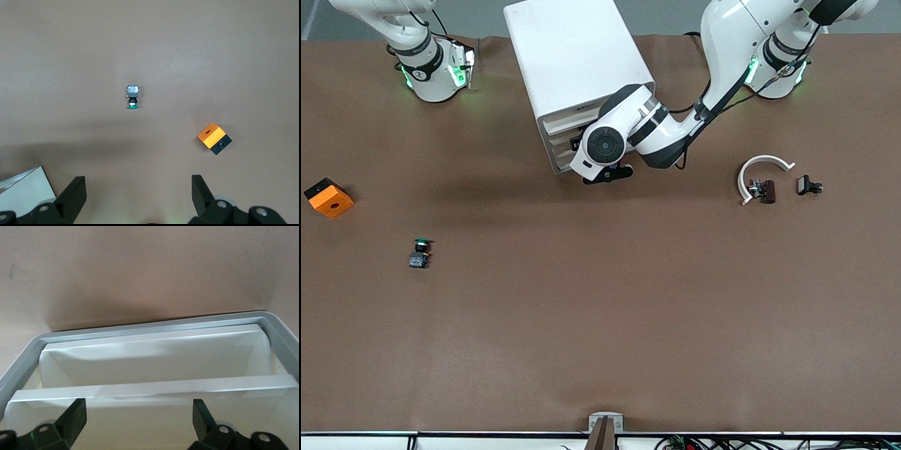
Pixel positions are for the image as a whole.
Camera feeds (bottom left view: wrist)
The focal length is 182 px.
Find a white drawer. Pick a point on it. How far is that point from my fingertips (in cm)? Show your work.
Where the fingertips would meet: at (139, 408), depth ≈ 16.4 cm
White drawer: at (154, 357), depth ≈ 22.8 cm
Forward = object depth - fingertip depth = 22.8 - 16.4 = 6.4 cm
Right of the fingertips ≈ 1.5 cm
Down from the fingertips ≈ -4.0 cm
Straight-line distance = √(forward² + right² + down²) = √(6.4² + 1.5² + (-4.0)²) = 7.7 cm
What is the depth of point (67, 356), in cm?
23.1
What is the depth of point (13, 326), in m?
0.235
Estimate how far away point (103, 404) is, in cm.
17.3
